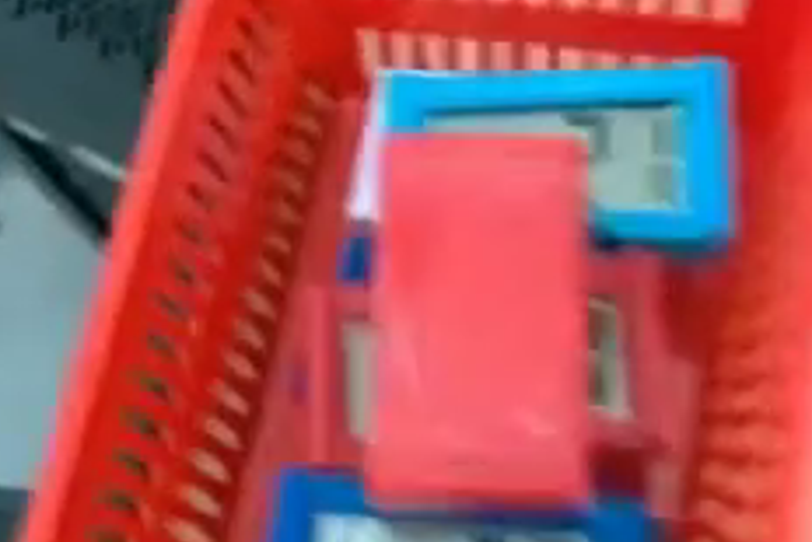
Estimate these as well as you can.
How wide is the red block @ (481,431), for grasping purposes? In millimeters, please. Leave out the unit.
31
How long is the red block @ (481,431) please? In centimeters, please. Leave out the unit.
5.7
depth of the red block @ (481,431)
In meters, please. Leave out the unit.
0.165
